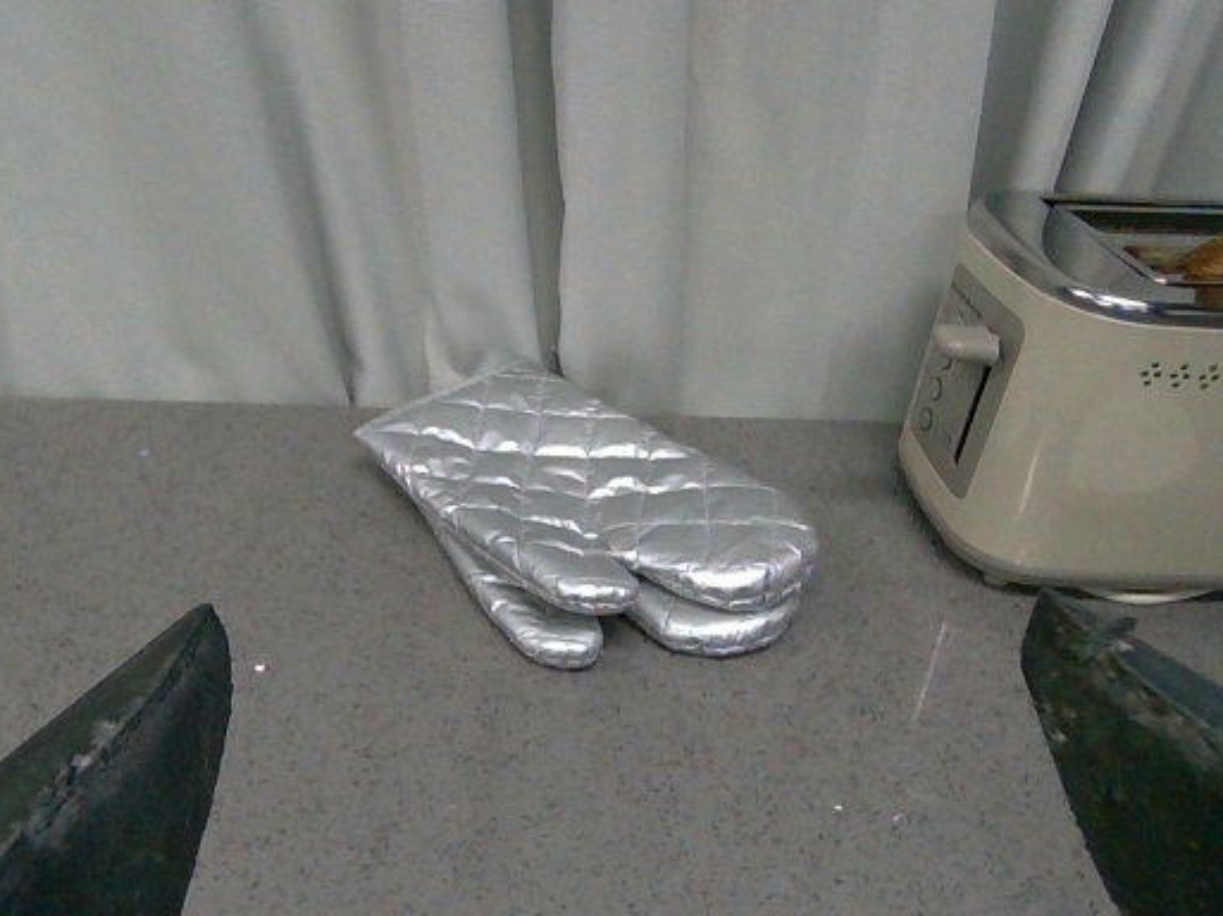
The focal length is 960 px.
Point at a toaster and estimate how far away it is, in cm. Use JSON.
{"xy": [1095, 432], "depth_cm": 47.0}
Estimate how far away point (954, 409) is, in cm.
53.8
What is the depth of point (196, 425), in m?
0.664
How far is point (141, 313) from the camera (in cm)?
66.0
